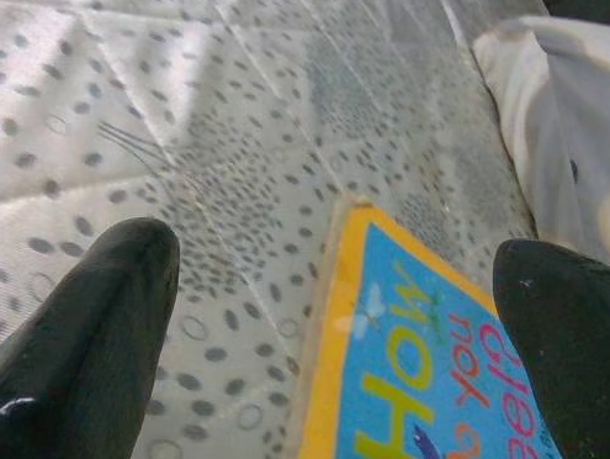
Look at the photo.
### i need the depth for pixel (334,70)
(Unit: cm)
About 36.3 cm.

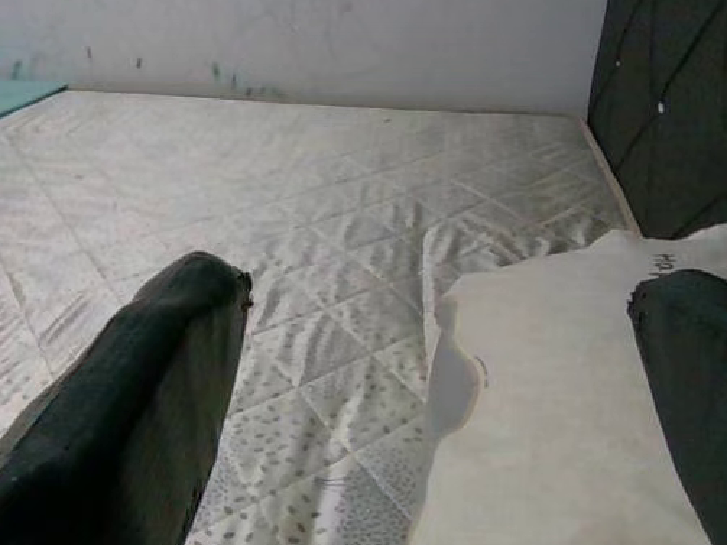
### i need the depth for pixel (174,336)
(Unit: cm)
About 7.3 cm.

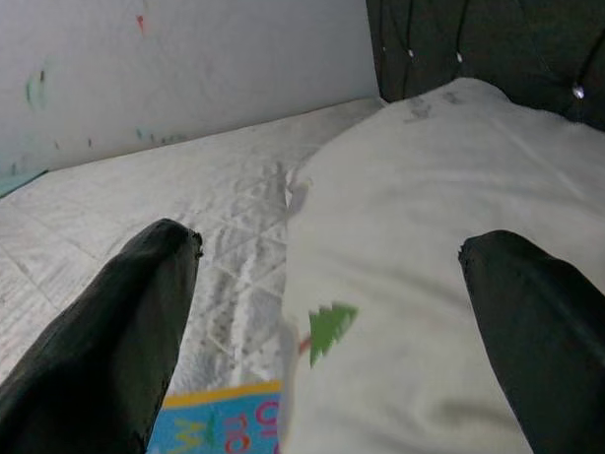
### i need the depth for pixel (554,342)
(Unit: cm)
About 6.8 cm.

